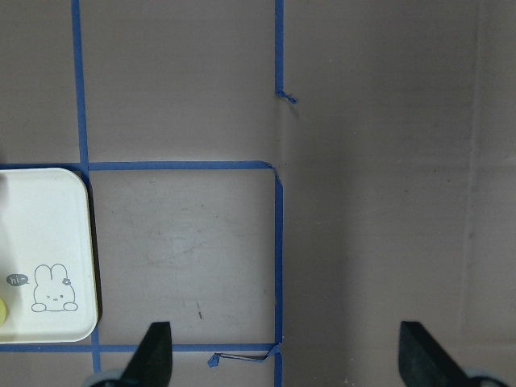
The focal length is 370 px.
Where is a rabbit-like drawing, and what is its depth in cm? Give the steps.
Position in the image: (54, 293)
Endpoints: (53, 265), (54, 310)
Size in the image = √((54 - 53)² + (310 - 265)²) = 45 px
Real size ≈ 6.0 cm
Distance = focal length × real size / size in the image = 370 × 6.0 / 45 = 49.3 cm
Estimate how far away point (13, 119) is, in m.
0.455
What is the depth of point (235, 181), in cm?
46.6
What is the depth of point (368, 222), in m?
0.473
